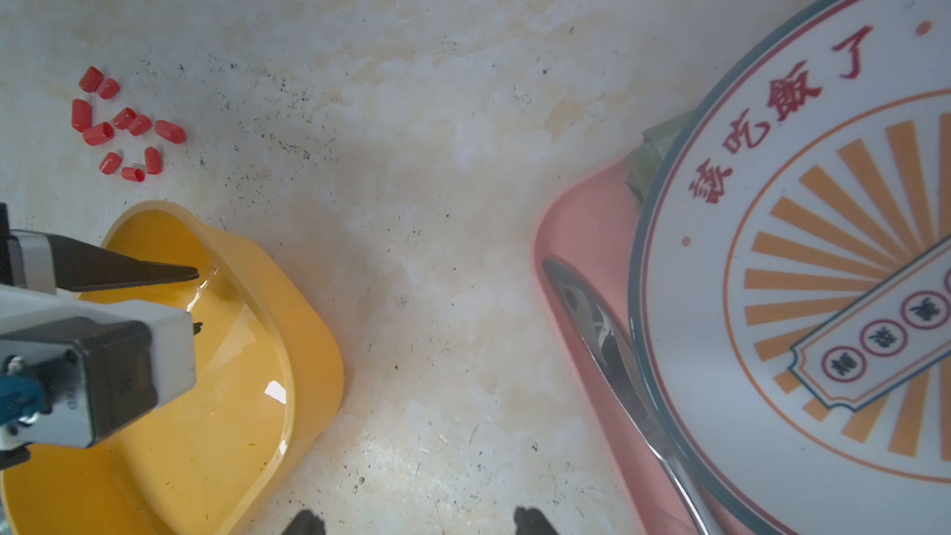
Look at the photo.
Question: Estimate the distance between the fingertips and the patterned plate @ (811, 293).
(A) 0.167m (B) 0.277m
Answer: (A)

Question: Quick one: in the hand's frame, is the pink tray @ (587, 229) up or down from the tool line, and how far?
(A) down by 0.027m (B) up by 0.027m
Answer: (B)

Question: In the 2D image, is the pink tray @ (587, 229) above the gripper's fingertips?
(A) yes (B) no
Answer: (A)

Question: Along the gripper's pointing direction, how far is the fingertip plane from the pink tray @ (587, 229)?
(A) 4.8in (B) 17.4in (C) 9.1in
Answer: (A)

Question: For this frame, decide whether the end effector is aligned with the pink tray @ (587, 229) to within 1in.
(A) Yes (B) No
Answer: (B)

